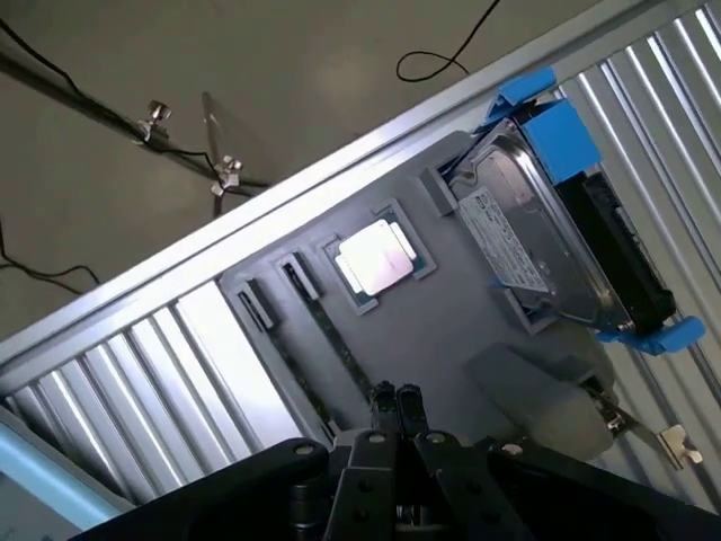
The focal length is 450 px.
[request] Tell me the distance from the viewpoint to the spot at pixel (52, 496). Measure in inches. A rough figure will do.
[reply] 11
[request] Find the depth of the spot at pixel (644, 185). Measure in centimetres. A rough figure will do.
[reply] 32
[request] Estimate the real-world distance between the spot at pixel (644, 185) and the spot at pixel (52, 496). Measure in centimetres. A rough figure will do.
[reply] 46
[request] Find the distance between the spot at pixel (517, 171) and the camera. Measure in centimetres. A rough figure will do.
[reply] 18
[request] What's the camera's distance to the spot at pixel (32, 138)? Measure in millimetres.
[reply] 1151
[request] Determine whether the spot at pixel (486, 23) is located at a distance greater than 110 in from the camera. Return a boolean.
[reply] false
